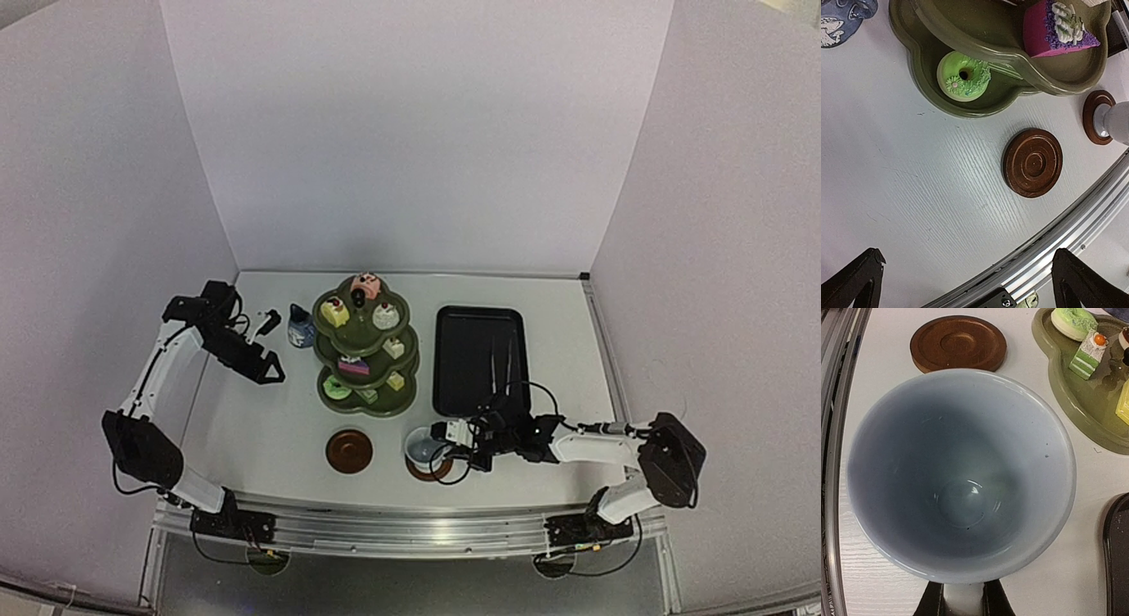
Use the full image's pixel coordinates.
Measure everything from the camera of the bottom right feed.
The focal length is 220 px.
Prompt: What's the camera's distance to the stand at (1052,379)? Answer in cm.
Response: It's roughly 21.7cm from the lens.

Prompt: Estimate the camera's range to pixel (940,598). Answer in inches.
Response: It's 2.6in away.

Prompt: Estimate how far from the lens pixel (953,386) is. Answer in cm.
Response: About 9.4cm from the camera.

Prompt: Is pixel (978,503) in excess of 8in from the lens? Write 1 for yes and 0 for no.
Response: 0

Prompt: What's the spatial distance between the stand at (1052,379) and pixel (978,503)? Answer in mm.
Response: Estimated: 158mm.

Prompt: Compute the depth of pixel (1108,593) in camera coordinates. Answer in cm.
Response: 13.7cm or so.

